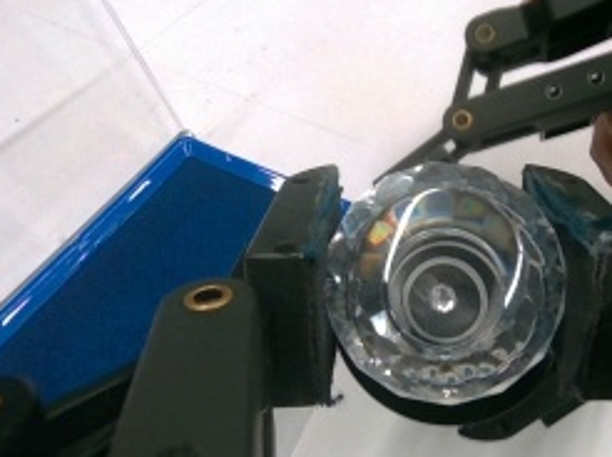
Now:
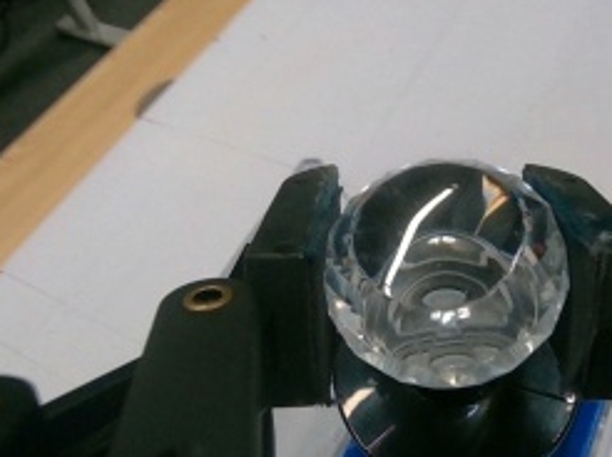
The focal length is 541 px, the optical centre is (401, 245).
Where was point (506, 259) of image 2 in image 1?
moved
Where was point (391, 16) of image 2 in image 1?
out of view
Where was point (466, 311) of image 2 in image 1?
moved
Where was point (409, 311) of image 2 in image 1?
moved
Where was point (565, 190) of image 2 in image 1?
on the gripper
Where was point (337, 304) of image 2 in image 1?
moved
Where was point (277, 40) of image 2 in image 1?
out of view
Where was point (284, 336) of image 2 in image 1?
on the gripper
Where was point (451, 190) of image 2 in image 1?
moved
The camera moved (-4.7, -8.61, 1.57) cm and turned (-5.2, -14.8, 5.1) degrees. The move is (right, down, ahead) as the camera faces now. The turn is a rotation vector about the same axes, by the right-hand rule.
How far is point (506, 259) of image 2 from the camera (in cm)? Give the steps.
Match in image 1: it moved, so can't triangulate
Depth ≈ 9.2 cm
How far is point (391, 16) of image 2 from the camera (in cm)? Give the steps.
Match in image 1: out of view, so can't triangulate
Depth ≈ 35.8 cm
